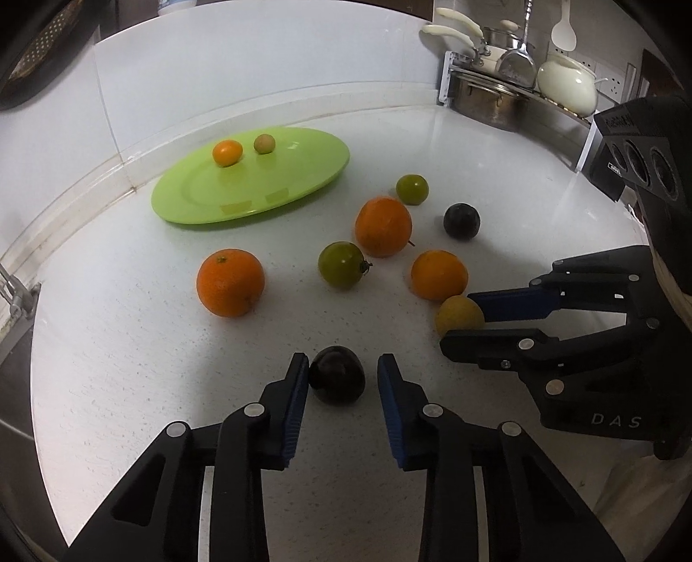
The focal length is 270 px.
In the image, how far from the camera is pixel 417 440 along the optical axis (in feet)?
0.23

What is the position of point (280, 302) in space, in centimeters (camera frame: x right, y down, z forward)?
(-3.8, 0.6, 16.0)

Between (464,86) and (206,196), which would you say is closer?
(206,196)

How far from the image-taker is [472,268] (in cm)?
18.0

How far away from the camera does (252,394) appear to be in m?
0.12

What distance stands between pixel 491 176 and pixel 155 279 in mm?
386

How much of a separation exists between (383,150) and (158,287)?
29.8 centimetres

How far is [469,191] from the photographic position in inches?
9.86

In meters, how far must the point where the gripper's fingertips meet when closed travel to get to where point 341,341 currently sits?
0.02

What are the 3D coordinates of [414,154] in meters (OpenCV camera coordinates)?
(0.094, -0.180, 0.303)

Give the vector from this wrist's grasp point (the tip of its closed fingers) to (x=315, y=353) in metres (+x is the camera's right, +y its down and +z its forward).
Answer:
(-0.014, -0.003, 0.009)

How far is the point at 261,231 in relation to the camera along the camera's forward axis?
0.20 m

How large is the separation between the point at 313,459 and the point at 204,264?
0.389 feet

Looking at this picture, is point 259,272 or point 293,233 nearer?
point 259,272

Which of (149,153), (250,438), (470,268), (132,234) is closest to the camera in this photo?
(250,438)

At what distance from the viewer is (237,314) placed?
14.2 centimetres

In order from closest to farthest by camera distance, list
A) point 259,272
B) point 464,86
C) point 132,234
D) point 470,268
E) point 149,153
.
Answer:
point 259,272, point 470,268, point 132,234, point 149,153, point 464,86

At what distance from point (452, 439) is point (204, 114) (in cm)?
44.7

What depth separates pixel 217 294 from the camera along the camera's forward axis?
0.13 meters

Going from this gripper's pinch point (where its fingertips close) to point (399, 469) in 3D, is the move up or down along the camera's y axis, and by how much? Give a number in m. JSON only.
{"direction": "down", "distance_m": 0.048}

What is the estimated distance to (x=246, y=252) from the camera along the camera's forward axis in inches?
5.82

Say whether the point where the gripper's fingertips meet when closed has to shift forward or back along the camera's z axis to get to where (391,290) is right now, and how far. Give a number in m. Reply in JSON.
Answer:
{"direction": "forward", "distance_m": 0.035}

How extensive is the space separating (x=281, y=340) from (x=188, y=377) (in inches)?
2.38

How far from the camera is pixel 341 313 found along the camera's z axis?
0.15 metres

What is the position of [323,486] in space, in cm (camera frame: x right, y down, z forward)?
(-0.9, 8.8, 9.8)

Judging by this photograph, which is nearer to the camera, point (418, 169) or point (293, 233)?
point (293, 233)

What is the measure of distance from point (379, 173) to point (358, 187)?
0.04 meters
